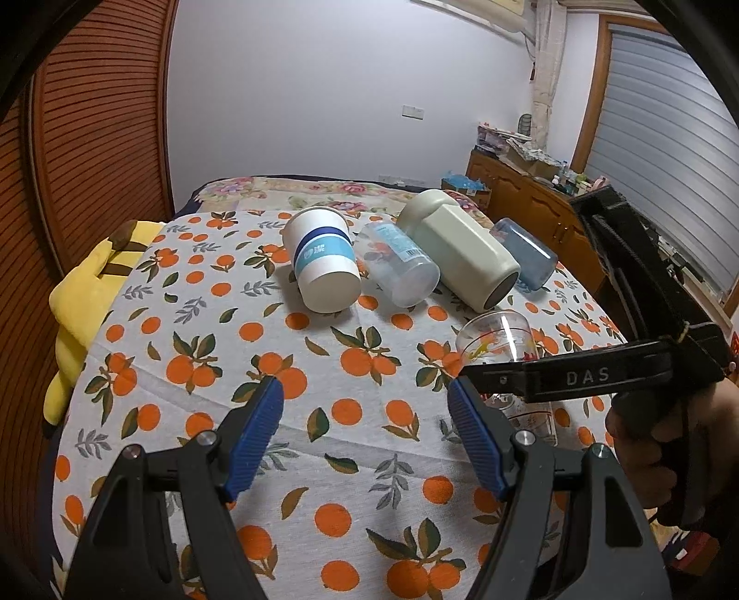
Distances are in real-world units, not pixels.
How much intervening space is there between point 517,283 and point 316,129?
77.06 inches

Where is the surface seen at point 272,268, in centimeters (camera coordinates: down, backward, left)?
(-4.1, -28.8, 10.1)

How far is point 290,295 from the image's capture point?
261 mm

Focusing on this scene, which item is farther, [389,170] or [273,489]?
[389,170]

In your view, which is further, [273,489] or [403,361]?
[403,361]

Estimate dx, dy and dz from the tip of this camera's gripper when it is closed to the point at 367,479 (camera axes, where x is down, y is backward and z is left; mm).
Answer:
(70, -19, 0)

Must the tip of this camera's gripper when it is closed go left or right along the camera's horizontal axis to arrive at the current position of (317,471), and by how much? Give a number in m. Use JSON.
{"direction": "left", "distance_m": 0.030}

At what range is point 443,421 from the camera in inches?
7.44

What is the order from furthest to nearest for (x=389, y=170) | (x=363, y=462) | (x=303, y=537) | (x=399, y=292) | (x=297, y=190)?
(x=389, y=170), (x=297, y=190), (x=399, y=292), (x=363, y=462), (x=303, y=537)

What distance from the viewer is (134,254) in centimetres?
40.7

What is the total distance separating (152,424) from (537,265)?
17.18 inches

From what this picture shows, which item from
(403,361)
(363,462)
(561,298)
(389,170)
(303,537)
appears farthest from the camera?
(389,170)

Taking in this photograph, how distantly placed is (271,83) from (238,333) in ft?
6.73

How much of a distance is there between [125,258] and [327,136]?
6.020 ft

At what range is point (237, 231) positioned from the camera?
1.100 ft

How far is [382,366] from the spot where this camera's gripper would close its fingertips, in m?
0.09

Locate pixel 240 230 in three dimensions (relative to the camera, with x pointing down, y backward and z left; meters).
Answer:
(-0.102, -0.339, 0.167)

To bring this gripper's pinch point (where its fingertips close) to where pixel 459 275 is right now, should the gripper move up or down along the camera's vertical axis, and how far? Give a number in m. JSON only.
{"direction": "up", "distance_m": 0.066}

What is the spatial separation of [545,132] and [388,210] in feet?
5.46

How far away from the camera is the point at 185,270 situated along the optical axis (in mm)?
261

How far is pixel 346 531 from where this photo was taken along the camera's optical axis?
0.12m

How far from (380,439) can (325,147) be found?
7.022ft

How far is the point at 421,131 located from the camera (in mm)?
1897

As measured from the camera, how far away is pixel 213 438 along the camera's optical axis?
71 mm

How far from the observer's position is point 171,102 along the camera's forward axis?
49.31 inches

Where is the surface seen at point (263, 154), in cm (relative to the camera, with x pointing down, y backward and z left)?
(-112.7, -178.1, 77.0)

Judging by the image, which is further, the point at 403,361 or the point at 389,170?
the point at 389,170
